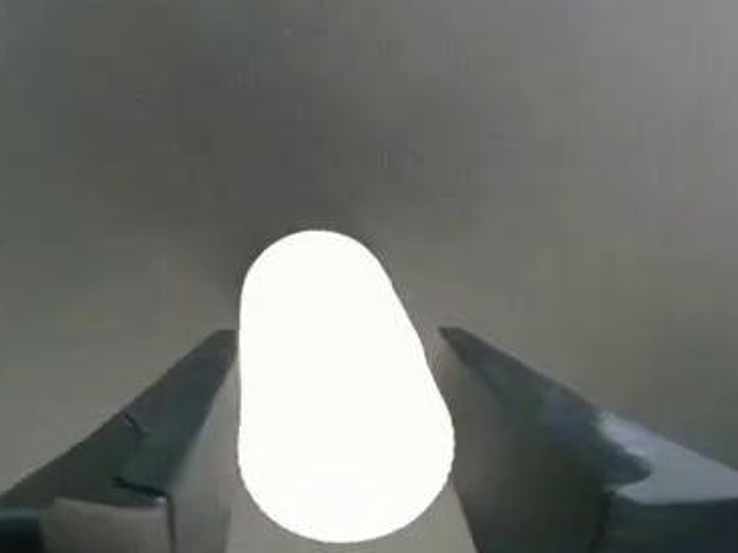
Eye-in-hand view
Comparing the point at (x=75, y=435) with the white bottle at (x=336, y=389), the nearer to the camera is the white bottle at (x=336, y=389).
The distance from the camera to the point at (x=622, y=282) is 16.0 centimeters.
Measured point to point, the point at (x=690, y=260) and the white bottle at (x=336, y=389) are 10.6 centimeters apart.
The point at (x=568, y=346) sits 16.4 centimeters from the camera.
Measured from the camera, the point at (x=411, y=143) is 14.0 centimeters away.
